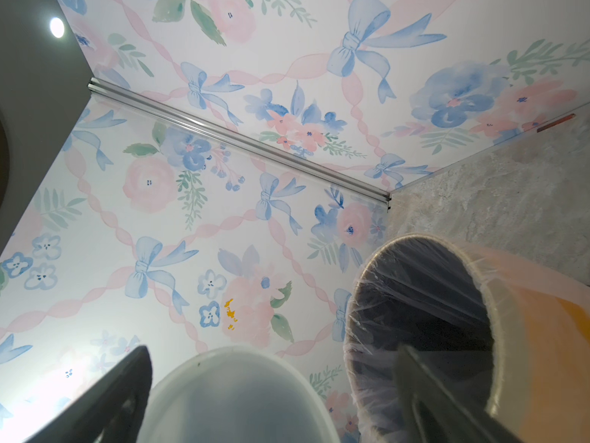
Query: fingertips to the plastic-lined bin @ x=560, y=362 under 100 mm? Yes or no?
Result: No.
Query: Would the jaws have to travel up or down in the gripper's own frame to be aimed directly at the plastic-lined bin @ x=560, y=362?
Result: Down.
